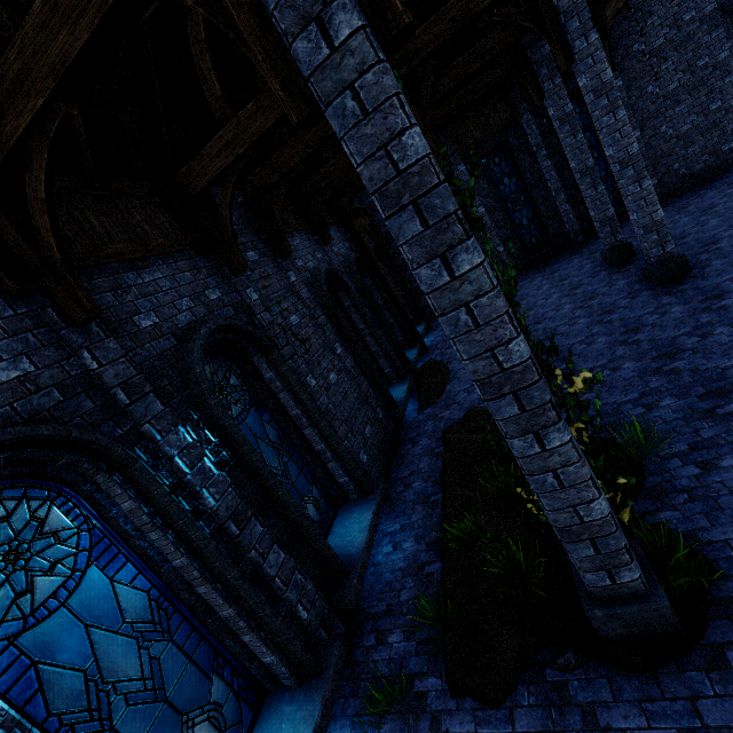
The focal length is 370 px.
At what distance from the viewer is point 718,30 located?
12.6 meters

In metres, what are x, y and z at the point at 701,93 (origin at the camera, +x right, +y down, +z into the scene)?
(12.14, -9.90, 13.28)

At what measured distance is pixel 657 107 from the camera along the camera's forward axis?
13.7 metres

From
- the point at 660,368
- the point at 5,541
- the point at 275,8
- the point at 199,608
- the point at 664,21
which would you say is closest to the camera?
the point at 275,8

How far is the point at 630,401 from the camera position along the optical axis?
6250 mm

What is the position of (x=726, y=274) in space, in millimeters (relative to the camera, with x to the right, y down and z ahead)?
(7828, -2004, 7965)

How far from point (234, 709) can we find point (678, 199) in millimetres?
19620

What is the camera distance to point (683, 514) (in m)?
4.23

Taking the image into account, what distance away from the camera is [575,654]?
11.8ft

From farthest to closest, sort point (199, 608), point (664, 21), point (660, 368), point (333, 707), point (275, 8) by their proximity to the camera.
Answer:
point (664, 21) > point (660, 368) > point (333, 707) > point (199, 608) > point (275, 8)

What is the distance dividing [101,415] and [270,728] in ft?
12.5

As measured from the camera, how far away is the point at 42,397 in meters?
3.33

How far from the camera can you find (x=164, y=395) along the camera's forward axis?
438 cm

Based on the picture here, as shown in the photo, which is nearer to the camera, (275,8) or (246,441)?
(275,8)

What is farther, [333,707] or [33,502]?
[333,707]

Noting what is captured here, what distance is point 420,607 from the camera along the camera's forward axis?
4.83m

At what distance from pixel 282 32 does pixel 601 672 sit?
576 cm

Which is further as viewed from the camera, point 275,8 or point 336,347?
point 336,347

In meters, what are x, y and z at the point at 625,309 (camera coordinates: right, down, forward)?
(6.38, -1.39, 9.02)

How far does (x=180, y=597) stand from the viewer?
156 inches

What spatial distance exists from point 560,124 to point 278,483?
493 inches

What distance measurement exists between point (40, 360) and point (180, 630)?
3060 mm

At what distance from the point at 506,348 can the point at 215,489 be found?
143 inches
